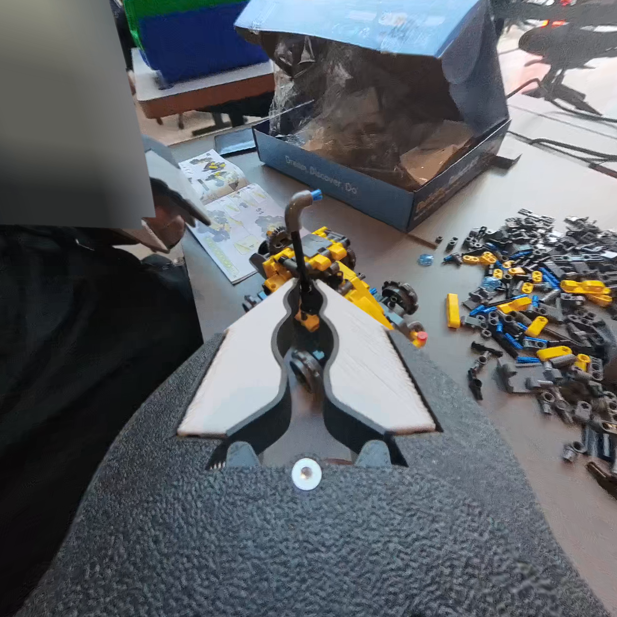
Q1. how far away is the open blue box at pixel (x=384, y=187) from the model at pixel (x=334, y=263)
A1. about 17.2 centimetres

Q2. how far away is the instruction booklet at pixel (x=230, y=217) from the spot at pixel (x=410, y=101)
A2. about 29.7 centimetres

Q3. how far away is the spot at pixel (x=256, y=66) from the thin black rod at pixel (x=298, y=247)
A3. about 76.2 centimetres

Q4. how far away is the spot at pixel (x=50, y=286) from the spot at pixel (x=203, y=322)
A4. about 12.3 centimetres

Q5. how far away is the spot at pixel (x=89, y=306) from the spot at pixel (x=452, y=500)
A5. about 28.5 centimetres

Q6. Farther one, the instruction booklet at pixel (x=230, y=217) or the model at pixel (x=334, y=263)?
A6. the instruction booklet

